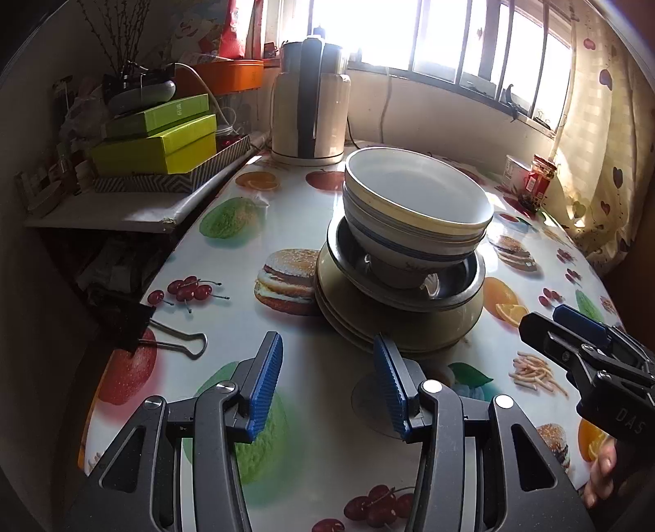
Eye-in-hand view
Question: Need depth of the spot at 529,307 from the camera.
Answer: 22.6cm.

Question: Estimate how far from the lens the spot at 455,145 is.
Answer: 59.4cm.

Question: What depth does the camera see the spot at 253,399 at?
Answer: 7.3cm.

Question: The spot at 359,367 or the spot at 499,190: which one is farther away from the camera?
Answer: The spot at 499,190.

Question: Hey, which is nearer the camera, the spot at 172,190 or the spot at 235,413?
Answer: The spot at 235,413.

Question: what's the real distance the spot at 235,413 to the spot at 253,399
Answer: 0.8cm.

